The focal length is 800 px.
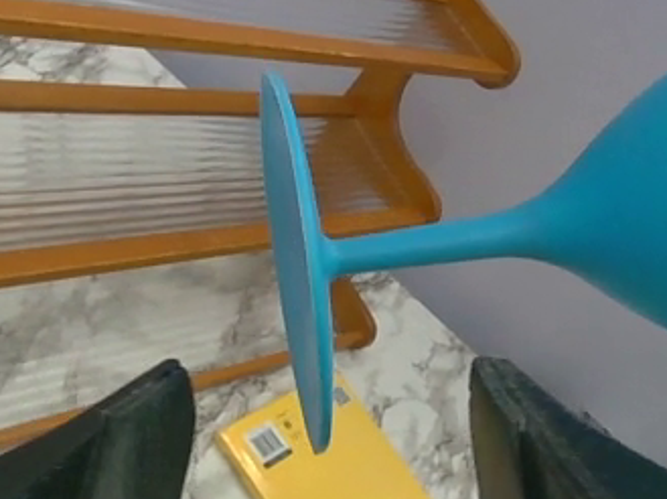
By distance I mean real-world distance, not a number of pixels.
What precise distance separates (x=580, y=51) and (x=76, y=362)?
1.706 ft

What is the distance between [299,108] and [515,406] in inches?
23.58

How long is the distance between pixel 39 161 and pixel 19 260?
0.739 feet

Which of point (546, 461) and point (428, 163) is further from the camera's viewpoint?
point (428, 163)

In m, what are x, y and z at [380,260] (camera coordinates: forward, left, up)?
(0.161, -0.010, -0.002)

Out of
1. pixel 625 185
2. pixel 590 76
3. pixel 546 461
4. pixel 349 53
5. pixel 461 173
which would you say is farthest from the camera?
pixel 461 173

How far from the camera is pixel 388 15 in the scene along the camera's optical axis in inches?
24.94

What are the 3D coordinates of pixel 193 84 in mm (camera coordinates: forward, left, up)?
(875, 151, 178)

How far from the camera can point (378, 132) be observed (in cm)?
72.2

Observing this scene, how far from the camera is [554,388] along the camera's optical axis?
2.986 feet

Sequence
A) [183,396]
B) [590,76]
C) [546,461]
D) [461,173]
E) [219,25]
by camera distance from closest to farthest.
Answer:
[546,461]
[183,396]
[219,25]
[590,76]
[461,173]

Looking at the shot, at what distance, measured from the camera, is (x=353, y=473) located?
2.163 feet

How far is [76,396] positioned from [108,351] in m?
0.049

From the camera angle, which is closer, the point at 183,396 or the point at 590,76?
the point at 183,396

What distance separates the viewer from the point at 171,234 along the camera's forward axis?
1.652ft

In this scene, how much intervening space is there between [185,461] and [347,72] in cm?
63.5

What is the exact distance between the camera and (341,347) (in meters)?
0.754

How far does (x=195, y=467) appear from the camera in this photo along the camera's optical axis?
1.966 feet

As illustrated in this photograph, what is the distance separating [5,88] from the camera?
498 millimetres

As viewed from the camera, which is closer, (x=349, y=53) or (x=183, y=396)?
(x=183, y=396)

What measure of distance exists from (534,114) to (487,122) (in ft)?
0.160

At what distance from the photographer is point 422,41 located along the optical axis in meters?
0.646

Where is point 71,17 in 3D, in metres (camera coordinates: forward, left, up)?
(0.358, 0.115, 0.102)
